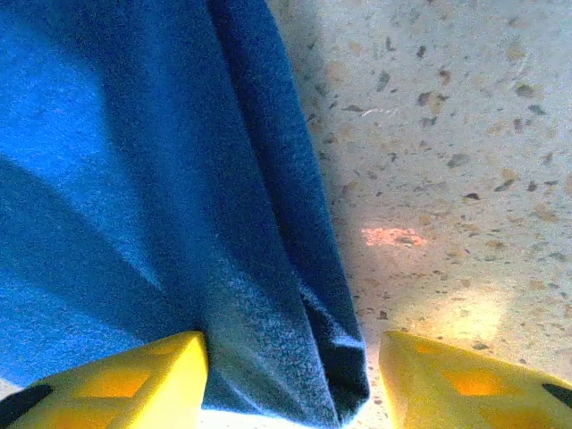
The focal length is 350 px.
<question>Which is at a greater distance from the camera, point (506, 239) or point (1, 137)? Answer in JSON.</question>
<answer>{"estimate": "point (1, 137)"}</answer>
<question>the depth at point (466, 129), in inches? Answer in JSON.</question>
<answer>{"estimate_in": 2.4}</answer>
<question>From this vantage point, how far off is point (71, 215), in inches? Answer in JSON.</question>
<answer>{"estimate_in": 4.0}</answer>
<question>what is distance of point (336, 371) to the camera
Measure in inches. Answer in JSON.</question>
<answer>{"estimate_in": 3.9}</answer>
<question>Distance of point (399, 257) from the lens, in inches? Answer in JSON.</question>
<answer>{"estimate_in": 3.2}</answer>
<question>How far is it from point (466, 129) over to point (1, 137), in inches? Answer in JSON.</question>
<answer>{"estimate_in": 4.4}</answer>
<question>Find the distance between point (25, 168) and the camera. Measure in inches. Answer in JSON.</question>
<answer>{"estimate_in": 3.8}</answer>
